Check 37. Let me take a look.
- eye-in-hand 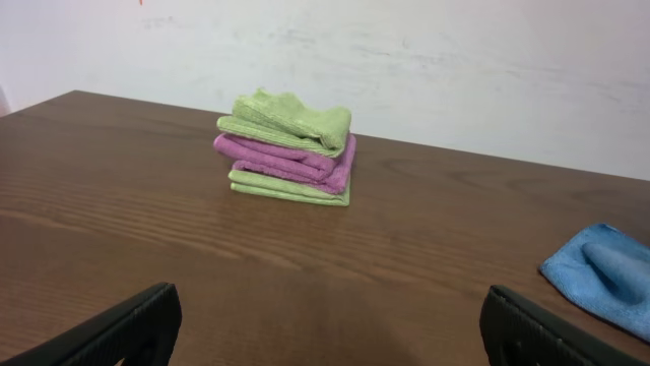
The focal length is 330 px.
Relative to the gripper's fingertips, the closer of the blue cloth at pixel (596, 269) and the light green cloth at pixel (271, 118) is the light green cloth.
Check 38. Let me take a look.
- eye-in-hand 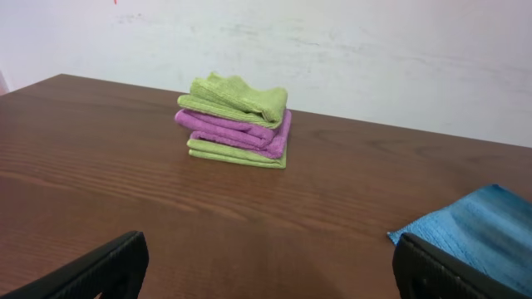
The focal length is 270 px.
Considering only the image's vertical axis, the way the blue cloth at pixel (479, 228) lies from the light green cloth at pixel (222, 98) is down.
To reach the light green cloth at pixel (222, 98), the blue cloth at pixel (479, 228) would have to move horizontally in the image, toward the left.
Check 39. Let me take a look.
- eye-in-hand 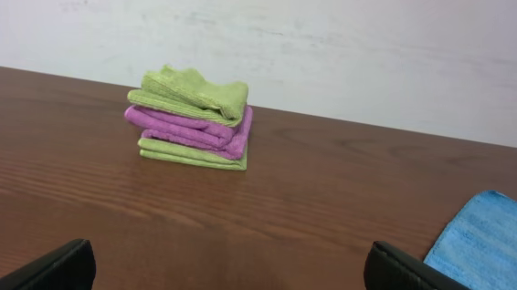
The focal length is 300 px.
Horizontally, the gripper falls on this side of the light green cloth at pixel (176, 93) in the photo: right
